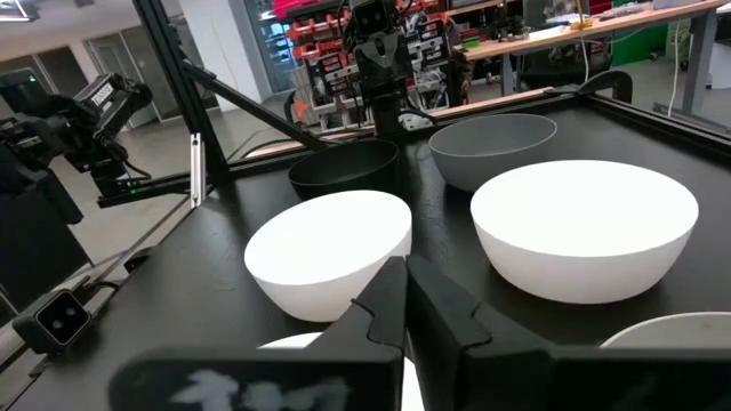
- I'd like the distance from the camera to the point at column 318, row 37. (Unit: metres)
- 2.44 metres
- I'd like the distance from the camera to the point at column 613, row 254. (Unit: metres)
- 0.23 metres
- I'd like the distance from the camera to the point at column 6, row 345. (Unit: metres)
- 0.38 metres
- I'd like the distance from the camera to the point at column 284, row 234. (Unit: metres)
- 0.38 metres
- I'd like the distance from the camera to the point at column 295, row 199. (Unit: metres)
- 0.56 metres
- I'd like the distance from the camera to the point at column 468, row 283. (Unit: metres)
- 0.33 metres
